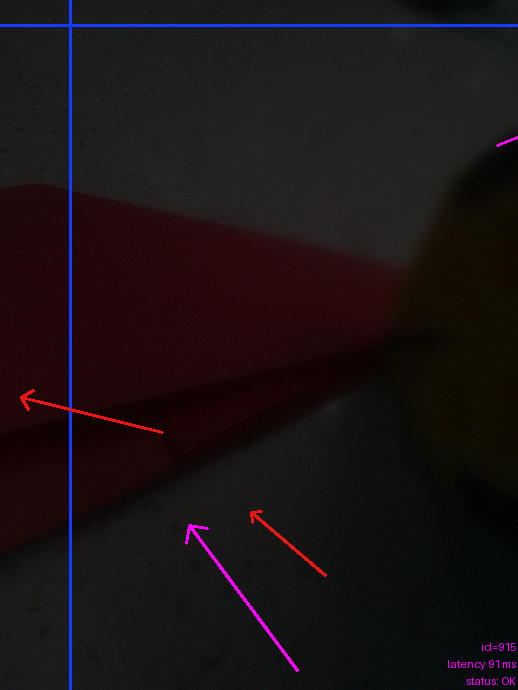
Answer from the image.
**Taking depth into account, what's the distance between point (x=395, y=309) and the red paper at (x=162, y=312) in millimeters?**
~48 mm.

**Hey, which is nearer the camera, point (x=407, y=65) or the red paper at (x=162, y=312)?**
The red paper at (x=162, y=312).

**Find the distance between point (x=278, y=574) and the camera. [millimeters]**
~66 mm.

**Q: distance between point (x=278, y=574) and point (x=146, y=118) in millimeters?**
~147 mm.

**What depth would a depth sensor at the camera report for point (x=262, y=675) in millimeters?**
~58 mm.

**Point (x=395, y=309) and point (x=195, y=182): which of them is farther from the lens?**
Point (x=195, y=182).

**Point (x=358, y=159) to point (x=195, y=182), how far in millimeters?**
~58 mm.

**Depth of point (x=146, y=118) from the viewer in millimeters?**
~146 mm.

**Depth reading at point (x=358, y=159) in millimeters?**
~143 mm.

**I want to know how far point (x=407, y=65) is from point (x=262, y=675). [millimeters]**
~238 mm.

